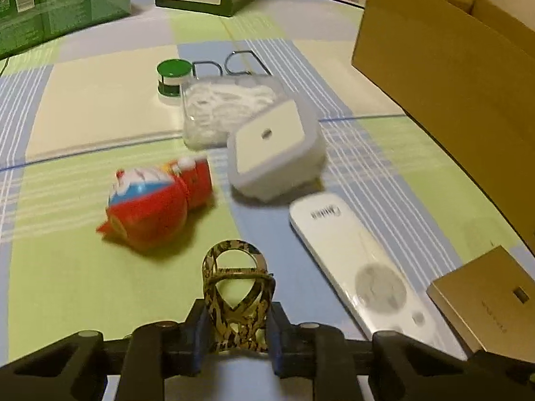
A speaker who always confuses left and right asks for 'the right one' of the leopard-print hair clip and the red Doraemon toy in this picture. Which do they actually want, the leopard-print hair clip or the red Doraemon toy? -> the red Doraemon toy
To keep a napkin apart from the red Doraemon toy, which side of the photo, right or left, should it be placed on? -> right
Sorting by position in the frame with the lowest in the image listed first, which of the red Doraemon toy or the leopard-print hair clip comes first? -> the leopard-print hair clip
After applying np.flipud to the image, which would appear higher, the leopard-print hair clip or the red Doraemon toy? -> the leopard-print hair clip
